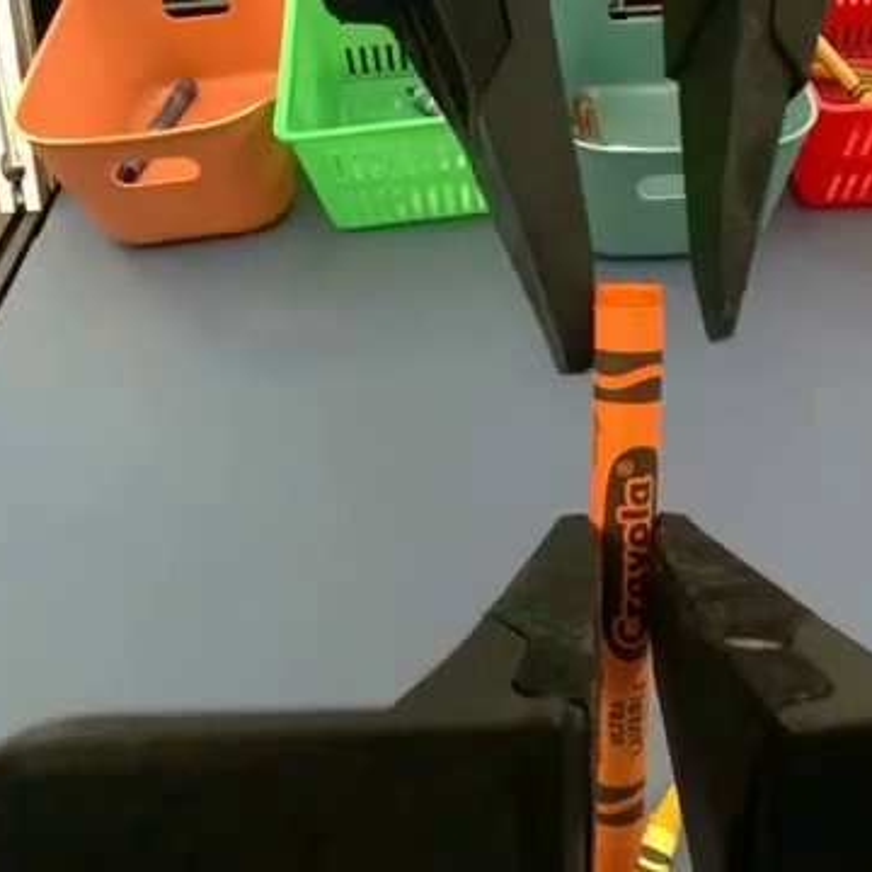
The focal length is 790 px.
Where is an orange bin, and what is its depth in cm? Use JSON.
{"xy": [122, 49], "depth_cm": 38.8}
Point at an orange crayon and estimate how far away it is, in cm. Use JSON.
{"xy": [628, 303], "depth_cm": 9.5}
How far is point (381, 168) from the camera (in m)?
0.317
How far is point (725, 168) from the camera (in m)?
0.104
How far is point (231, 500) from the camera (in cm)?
26.6
